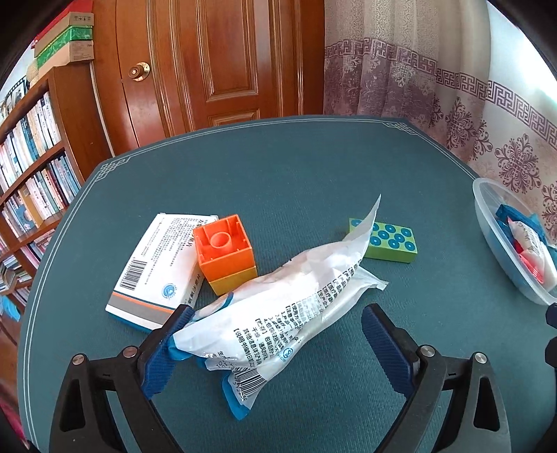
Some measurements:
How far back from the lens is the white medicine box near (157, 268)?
The white medicine box near (157, 268) has a depth from the camera of 13.6 centimetres.
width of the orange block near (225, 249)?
The breadth of the orange block near (225, 249) is about 3.1 centimetres.
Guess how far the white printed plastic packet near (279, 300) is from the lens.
The camera is separated from the white printed plastic packet near (279, 300) by 9.3 centimetres.
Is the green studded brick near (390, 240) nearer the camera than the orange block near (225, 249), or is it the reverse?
Of the two, the green studded brick near (390, 240) and the orange block near (225, 249), the one nearest the camera is the orange block.
